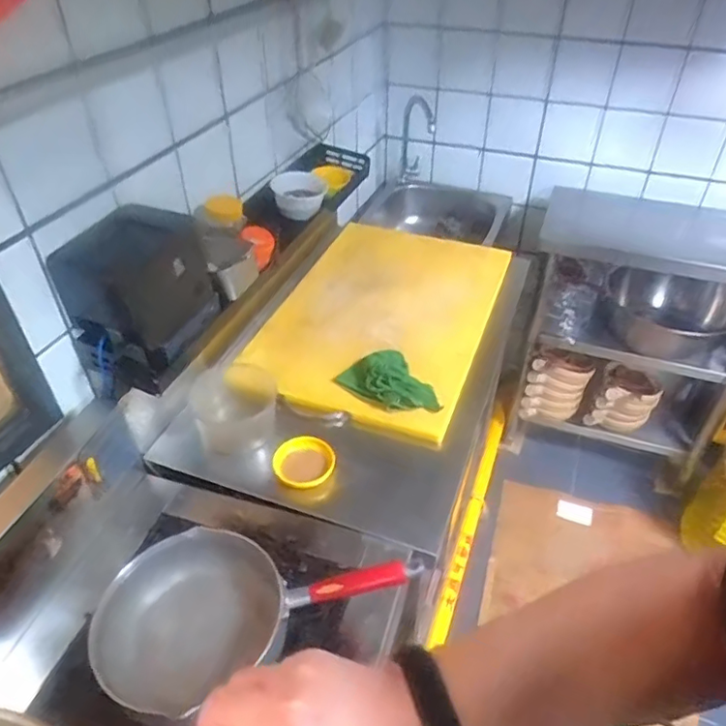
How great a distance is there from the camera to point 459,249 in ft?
3.841

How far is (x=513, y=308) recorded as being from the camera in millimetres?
1517

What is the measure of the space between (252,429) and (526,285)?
33.64 inches

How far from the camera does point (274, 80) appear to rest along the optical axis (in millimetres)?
1085

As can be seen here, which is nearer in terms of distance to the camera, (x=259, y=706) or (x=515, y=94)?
(x=259, y=706)

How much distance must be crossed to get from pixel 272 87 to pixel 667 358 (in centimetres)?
113.9

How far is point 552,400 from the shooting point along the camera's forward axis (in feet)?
5.499

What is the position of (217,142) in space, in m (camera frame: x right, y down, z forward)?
(-0.248, -0.374, 1.002)

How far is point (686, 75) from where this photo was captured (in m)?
1.197

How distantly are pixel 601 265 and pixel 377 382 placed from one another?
0.765 meters

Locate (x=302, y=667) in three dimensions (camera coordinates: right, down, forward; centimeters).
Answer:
(-3.7, 18.6, 35.9)

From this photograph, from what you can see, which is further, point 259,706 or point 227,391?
point 227,391

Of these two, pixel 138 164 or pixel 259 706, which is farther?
pixel 138 164

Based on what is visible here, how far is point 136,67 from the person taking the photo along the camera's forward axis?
81.5cm

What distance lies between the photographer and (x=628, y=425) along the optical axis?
1.650 metres

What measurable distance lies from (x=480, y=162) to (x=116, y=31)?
1.059m

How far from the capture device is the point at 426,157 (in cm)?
160.5

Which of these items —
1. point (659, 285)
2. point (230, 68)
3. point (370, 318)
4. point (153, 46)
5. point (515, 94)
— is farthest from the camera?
point (659, 285)

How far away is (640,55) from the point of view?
1284 millimetres

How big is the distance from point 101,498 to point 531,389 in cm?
121.1

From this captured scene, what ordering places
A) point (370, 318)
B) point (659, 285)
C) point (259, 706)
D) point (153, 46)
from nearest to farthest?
point (259, 706) → point (153, 46) → point (370, 318) → point (659, 285)

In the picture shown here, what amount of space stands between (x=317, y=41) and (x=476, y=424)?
1021 millimetres

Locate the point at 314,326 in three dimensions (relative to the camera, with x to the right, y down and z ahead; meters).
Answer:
(-0.093, -0.069, 1.123)
